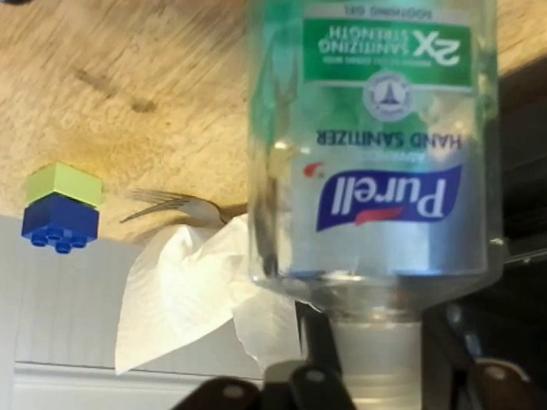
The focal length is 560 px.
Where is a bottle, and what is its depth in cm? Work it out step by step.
Position in the image: (378, 242)
Opposite edges: (249, 216), (500, 216)
Size in the image = 500 − 249 = 251 px
Actual size ≈ 6.7 cm
Distance from the camera = focal length × actual size / size in the image = 560 × 6.7 / 251 = 14.9 cm
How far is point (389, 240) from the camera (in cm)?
13.7
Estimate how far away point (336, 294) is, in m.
0.146
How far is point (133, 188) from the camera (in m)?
0.385
